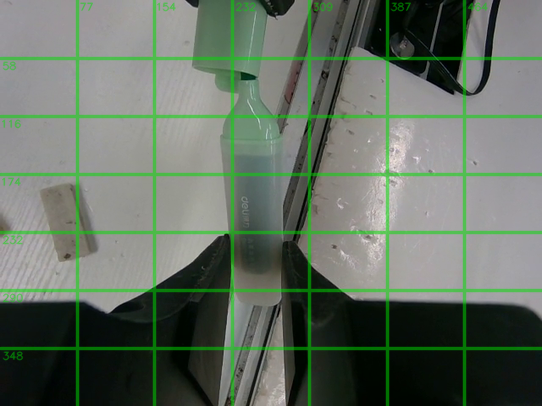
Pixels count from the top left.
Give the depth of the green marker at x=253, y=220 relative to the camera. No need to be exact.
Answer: about 13 centimeters
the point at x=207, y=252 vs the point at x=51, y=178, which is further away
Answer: the point at x=51, y=178
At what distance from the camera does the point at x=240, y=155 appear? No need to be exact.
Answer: about 12 centimeters
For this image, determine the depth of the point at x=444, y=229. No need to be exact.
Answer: about 34 centimeters
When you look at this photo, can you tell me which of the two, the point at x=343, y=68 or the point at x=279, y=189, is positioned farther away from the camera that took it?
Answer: the point at x=343, y=68
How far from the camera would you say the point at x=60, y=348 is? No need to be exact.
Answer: about 3 centimeters
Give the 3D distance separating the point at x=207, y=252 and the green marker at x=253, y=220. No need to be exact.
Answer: about 2 centimeters
